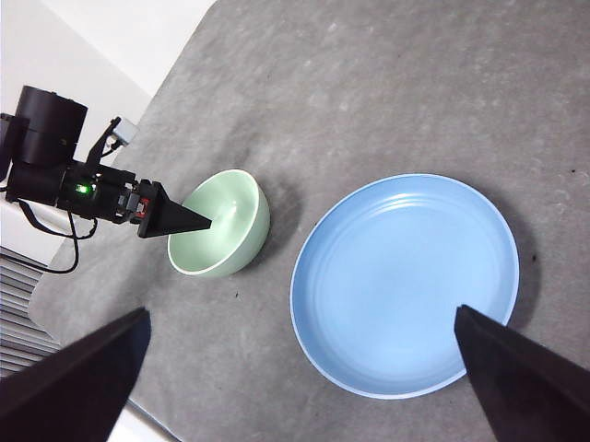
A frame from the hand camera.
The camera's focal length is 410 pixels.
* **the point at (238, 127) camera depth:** 64.0 cm
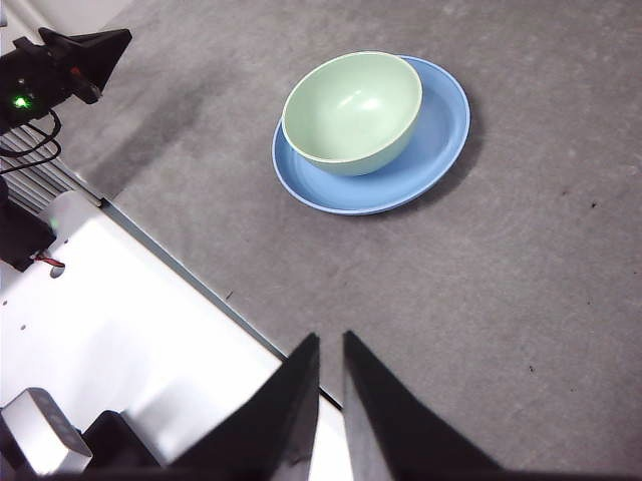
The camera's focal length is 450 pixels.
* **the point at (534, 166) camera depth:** 40.4 cm
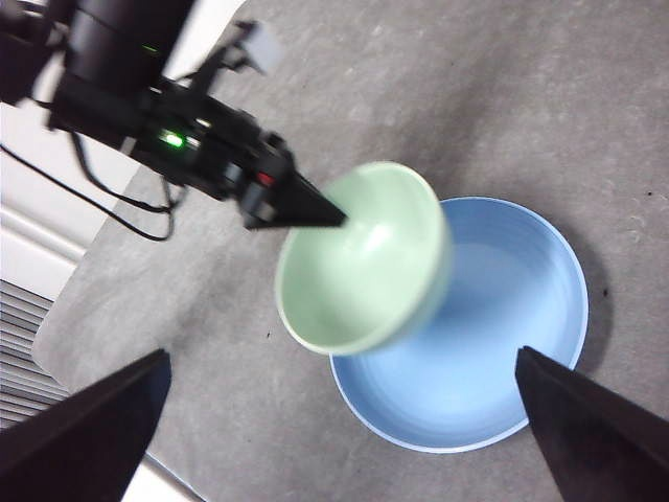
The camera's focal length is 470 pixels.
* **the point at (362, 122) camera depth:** 55.3 cm
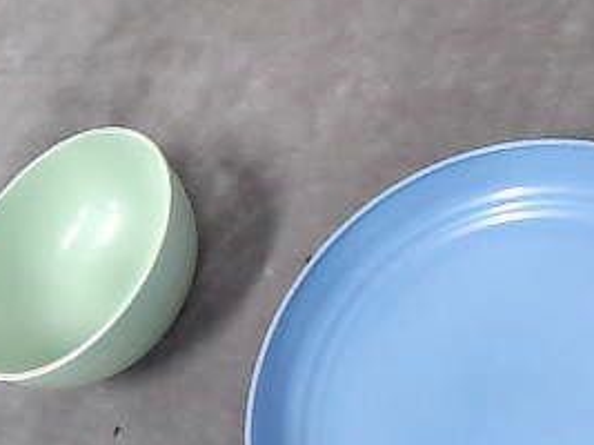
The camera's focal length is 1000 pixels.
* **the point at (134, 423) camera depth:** 46.3 cm
